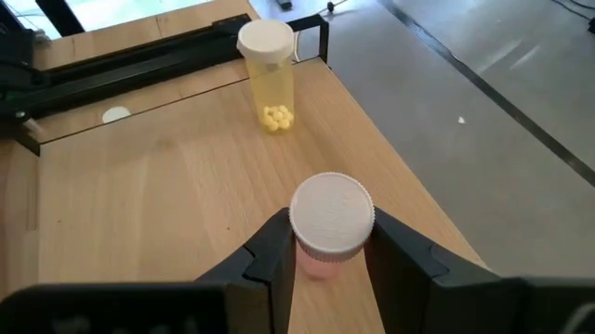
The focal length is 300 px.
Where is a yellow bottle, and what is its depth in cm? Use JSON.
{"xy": [268, 76], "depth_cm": 15.7}
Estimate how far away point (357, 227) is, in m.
0.091
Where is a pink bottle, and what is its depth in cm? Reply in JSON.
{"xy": [331, 231], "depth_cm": 9.0}
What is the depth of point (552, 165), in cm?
133.5
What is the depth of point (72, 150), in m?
0.183
